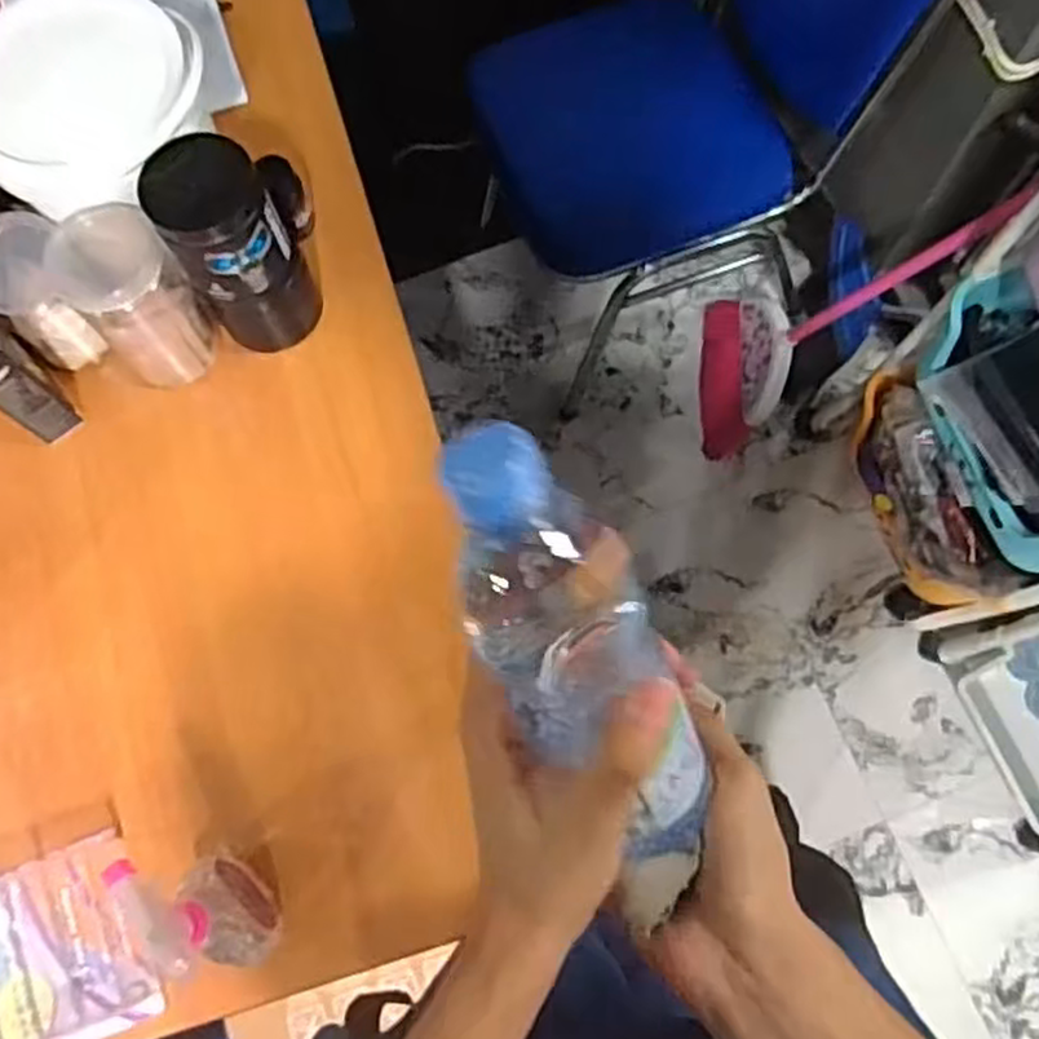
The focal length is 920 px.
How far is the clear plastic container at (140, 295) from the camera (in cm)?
84.7
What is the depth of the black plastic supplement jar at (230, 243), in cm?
83.0
